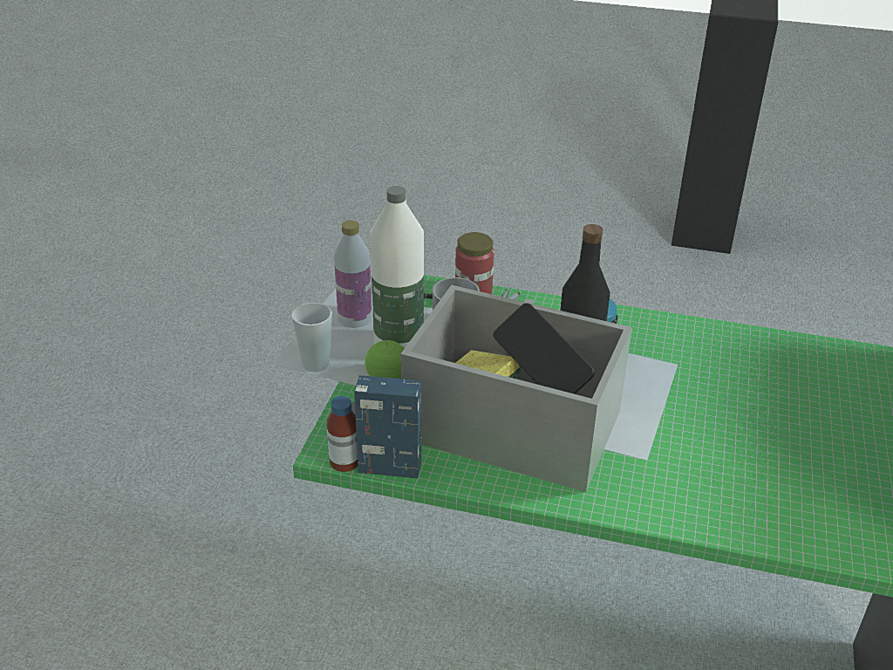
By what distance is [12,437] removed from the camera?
281.4 cm

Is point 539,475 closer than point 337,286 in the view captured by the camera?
Yes

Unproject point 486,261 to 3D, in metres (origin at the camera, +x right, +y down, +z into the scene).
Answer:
(0.072, -0.134, 1.862)

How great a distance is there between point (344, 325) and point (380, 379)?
397 mm

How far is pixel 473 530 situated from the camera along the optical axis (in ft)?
8.392

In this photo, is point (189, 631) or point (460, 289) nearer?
point (460, 289)

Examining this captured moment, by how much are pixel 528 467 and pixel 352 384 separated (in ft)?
1.160

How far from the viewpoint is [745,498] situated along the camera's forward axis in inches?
59.84

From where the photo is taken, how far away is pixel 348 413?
150.6 cm

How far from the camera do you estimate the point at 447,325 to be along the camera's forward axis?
5.453ft

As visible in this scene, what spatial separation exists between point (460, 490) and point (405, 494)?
8.3cm

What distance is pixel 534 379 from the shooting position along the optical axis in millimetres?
1532

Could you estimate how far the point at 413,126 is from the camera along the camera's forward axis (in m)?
4.441

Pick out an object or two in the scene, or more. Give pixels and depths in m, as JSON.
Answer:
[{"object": "bottle", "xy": [342, 435], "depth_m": 1.511}, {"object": "box", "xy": [388, 426], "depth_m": 1.489}]

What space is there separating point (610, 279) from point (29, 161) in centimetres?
239.3

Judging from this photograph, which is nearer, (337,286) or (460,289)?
(460,289)

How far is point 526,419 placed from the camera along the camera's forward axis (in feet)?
4.890

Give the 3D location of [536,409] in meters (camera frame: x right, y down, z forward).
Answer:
(0.130, 0.107, 1.472)
